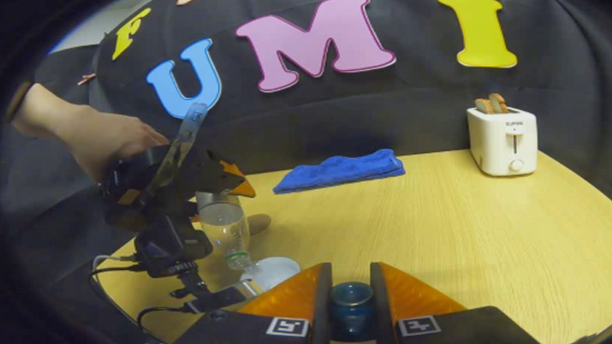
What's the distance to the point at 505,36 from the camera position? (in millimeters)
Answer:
338 millimeters
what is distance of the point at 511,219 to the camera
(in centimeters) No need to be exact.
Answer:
27 centimeters
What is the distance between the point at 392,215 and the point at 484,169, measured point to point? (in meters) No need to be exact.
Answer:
0.25 meters
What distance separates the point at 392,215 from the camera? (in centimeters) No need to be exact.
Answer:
42 centimeters
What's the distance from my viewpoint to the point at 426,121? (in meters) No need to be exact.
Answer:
0.58 meters
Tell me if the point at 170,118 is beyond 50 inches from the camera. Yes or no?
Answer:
no
